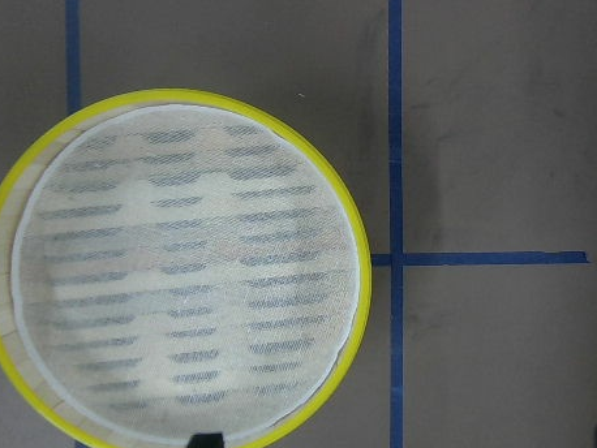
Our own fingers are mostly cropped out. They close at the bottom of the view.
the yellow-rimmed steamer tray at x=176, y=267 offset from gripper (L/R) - 0.139m to the left.
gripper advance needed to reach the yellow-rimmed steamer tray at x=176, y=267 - 0.254m.
